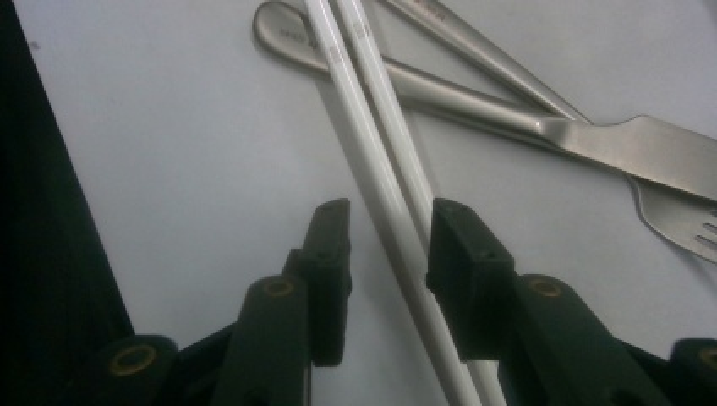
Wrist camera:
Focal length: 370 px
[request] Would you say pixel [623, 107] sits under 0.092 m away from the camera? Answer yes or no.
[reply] No
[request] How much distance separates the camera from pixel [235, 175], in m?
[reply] Approx. 0.126 m
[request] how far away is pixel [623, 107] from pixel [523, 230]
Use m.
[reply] Approx. 0.063 m
